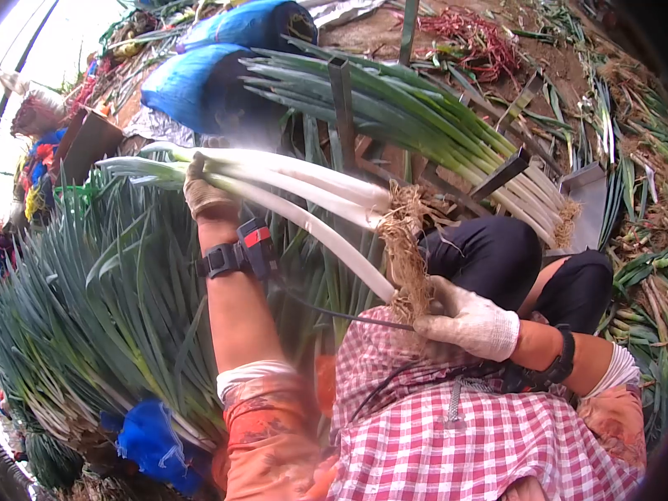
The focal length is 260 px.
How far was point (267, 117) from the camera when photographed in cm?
69.2

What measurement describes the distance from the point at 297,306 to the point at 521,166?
1.993ft

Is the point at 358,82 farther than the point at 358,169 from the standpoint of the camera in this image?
No

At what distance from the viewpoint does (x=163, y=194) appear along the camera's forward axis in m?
0.571

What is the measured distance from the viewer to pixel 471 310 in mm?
222

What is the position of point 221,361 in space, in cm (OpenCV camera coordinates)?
(-12.3, 12.1, 24.5)

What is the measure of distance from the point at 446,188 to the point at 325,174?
0.374 m

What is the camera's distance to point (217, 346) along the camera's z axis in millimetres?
250

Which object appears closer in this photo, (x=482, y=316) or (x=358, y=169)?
(x=482, y=316)

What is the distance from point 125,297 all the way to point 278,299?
384 mm

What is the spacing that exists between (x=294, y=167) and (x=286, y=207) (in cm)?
5.6

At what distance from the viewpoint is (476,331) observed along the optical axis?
207 millimetres

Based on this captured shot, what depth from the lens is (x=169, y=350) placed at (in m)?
0.537

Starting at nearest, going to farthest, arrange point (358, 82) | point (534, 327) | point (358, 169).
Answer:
1. point (534, 327)
2. point (358, 82)
3. point (358, 169)

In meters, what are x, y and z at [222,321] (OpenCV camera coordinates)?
(-0.120, 0.076, 0.252)

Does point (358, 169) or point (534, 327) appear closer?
point (534, 327)

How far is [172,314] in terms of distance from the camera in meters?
0.532

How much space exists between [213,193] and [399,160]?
22.82 inches

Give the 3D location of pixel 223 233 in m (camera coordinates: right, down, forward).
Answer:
(-0.133, -0.021, 0.291)

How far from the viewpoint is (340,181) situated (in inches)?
9.16

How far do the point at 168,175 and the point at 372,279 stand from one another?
0.352m

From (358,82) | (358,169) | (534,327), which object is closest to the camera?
(534,327)

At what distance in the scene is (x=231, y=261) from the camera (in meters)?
0.282
